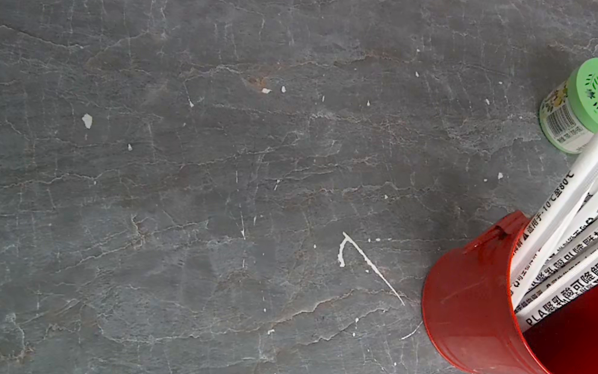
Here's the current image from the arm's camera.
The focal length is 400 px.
* **the surface at (473,355) to the surface at (152,124) straight line (centimeters):** 27
* **which farther the surface at (271,107) or the surface at (397,372):** surface at (271,107)
* **depth reading for the surface at (152,124) (centimeters):** 32
* **the surface at (96,249) depth estimate (centimeters):** 29
* **closer: the surface at (46,166) or the surface at (473,355):** surface at (473,355)
